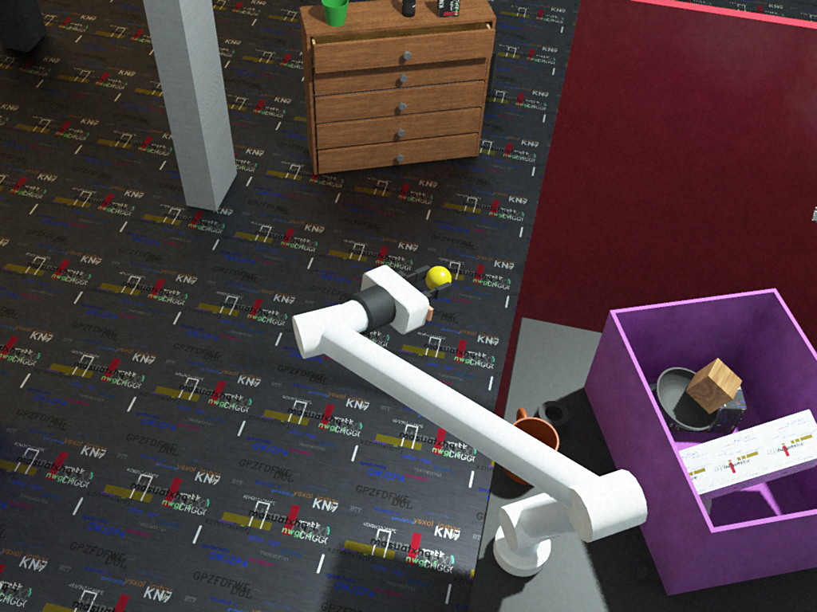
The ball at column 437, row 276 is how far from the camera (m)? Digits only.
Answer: 1.4
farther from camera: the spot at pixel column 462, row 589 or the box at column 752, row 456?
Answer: spot at pixel column 462, row 589
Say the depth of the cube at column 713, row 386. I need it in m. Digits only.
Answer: 1.3
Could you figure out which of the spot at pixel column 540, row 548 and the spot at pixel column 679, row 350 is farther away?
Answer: spot at pixel column 679, row 350
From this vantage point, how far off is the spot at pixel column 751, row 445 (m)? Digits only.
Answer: 1.2
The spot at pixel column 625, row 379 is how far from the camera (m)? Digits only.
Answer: 1.4
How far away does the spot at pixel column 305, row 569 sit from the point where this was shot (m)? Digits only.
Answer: 2.2
